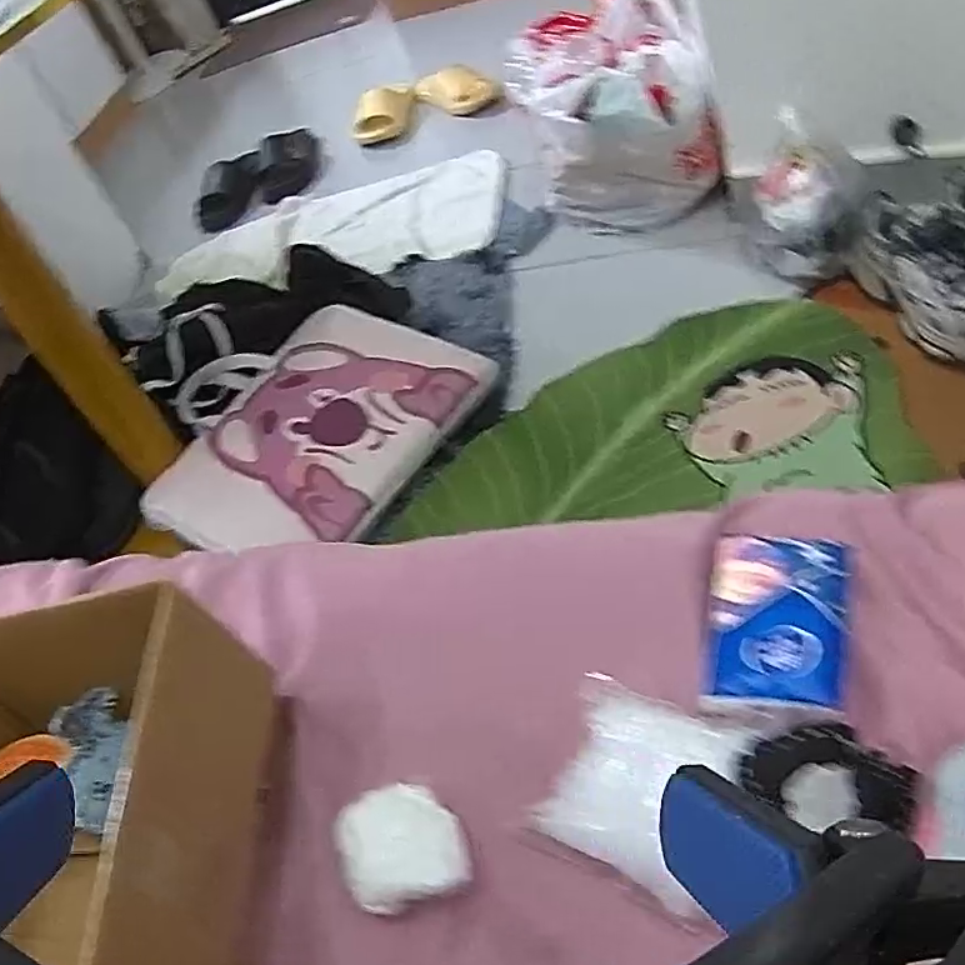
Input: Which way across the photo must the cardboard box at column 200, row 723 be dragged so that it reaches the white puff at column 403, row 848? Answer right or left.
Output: Right
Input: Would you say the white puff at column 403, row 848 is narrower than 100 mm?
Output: Yes
